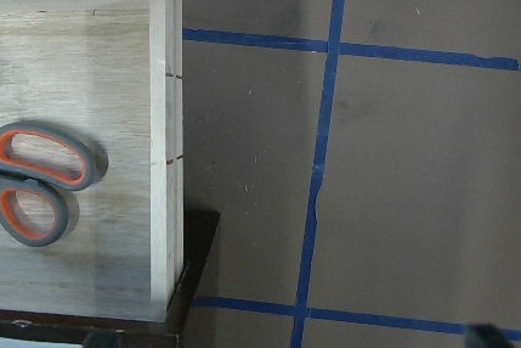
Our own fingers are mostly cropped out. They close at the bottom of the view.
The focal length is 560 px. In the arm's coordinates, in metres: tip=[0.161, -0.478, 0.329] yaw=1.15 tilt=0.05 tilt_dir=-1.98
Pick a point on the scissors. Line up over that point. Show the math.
Scissors: at (18, 168)
Where the gripper would land: (282, 160)
Offset right in the image ≈ -0.174 m
Offset up in the image ≈ 0.017 m
Image right, in the arm's axes = (cos(yaw), sin(yaw)) = (cos(1.15), sin(1.15)) = (0.408, 0.913)
Image up, in the arm's axes = (-sin(yaw), cos(yaw)) = (-0.913, 0.408)
Move = offset right · image right + offset up · image up = -0.174 · (0.408, 0.913) + 0.017 · (-0.913, 0.408) = (-0.087, -0.152) m
New position = tip + move = (0.161, -0.478) + (-0.087, -0.152) = (0.074, -0.630) m
Distance to move = √((-0.087)² + (-0.152)²) = 0.175 m
Lined up before the move (within 0.02 m)? 0.175 ≥ 0.02, so no
